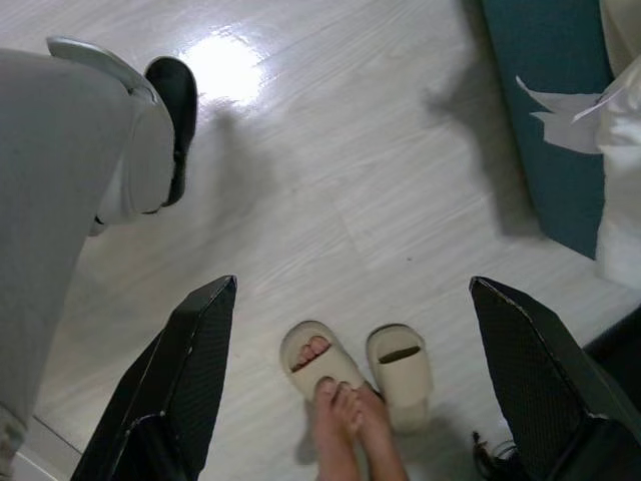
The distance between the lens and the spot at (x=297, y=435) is 29.2 inches.
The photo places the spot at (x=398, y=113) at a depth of 24.2 inches.
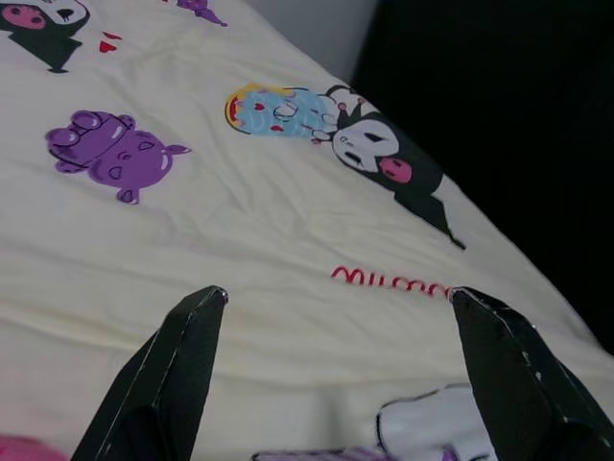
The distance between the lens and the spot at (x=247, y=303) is 9.9 inches.
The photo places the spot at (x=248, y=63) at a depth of 20.9 inches.
